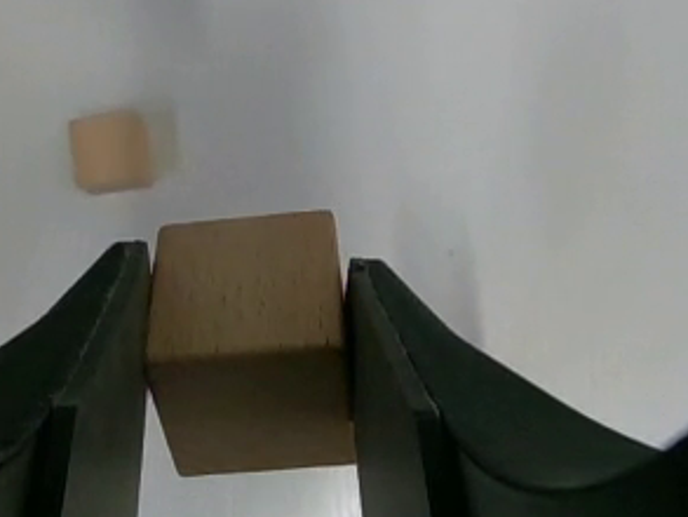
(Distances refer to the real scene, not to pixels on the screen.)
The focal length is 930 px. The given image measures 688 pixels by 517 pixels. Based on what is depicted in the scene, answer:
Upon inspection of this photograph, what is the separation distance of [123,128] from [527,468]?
34.2cm

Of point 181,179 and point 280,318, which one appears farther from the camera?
point 181,179

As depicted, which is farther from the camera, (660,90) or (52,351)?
(660,90)

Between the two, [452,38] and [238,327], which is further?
[452,38]

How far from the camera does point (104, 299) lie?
0.387 ft

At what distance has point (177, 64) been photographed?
41.6 centimetres

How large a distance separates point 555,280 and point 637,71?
10.3cm

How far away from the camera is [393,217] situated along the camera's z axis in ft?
1.362

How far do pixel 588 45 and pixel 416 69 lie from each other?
0.258ft

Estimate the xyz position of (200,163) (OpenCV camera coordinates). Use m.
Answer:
(-0.065, -0.043, 0.414)

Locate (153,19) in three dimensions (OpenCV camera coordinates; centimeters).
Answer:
(-8.9, -11.1, 41.7)

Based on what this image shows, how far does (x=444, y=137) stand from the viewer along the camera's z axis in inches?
16.45

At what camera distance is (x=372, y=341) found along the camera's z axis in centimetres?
11.3

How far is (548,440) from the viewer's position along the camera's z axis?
79 millimetres

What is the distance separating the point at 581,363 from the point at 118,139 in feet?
0.723

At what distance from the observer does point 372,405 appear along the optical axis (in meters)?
0.114

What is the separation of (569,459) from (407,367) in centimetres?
2.7

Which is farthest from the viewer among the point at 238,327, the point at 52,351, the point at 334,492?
the point at 334,492

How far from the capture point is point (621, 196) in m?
0.419

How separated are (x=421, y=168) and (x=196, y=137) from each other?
10.3cm

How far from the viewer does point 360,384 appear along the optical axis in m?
0.129

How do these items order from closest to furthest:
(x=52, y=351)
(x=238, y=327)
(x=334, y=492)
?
(x=52, y=351)
(x=238, y=327)
(x=334, y=492)

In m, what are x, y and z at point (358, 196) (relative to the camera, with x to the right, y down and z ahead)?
(0.006, -0.028, 0.415)
